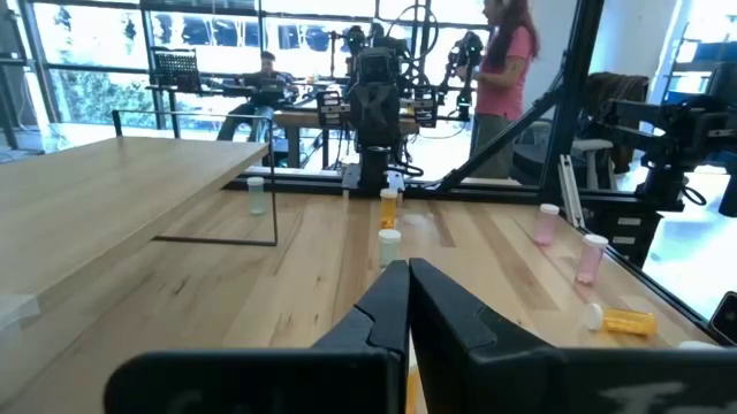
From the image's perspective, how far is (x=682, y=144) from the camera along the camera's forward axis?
72.1 centimetres

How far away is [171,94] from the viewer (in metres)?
3.921

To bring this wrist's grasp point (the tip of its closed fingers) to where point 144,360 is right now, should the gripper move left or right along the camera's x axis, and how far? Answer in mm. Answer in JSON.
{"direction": "left", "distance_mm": 32}

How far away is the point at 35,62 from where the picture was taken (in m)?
3.780

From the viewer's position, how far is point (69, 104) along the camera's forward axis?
3965 millimetres

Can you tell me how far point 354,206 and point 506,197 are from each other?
318 mm

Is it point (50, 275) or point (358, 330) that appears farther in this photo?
point (50, 275)

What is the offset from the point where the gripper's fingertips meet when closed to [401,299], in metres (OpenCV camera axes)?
(-0.004, -0.001, -0.032)

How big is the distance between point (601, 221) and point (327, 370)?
891mm

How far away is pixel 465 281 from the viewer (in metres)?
0.477

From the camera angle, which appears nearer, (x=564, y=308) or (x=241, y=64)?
(x=564, y=308)

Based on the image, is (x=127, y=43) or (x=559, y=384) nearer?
(x=559, y=384)

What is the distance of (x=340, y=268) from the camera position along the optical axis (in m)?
0.488

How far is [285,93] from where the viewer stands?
3.861m

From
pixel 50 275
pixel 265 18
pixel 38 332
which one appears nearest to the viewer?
pixel 50 275

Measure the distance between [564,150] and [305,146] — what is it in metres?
2.320

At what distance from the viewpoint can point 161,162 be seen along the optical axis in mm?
376

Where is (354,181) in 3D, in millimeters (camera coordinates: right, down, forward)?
(-38, -61, 776)

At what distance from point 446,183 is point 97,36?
448.3cm

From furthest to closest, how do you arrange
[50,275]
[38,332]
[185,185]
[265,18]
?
[265,18]
[38,332]
[185,185]
[50,275]

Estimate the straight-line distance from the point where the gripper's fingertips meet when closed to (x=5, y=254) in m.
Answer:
0.216

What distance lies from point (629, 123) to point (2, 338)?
107.6 cm

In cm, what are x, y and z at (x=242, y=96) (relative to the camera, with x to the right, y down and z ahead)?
(-135.9, -119.9, 388.4)

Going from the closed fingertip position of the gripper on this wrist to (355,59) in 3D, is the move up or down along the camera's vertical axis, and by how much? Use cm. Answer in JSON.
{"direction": "up", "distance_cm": 26.4}

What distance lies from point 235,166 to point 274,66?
3.765 metres

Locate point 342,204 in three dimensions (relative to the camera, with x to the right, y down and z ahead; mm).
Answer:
(-57, -12, 715)

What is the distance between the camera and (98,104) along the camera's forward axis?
156.13 inches
